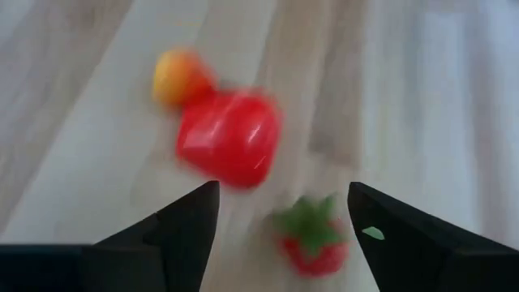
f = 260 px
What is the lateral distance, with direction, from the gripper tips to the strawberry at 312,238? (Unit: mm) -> right by 16
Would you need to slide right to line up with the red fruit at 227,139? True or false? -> false
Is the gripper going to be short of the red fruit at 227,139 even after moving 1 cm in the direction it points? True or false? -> true
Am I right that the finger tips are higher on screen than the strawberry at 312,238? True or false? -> true
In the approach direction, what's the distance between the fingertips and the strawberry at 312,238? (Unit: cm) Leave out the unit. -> 1.1
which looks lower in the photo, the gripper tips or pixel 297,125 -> the gripper tips
